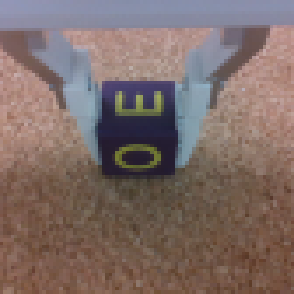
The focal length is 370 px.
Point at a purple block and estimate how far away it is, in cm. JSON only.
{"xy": [138, 131], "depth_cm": 16.5}
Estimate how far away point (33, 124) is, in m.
0.202
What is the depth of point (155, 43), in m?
0.257
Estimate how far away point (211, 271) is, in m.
0.158
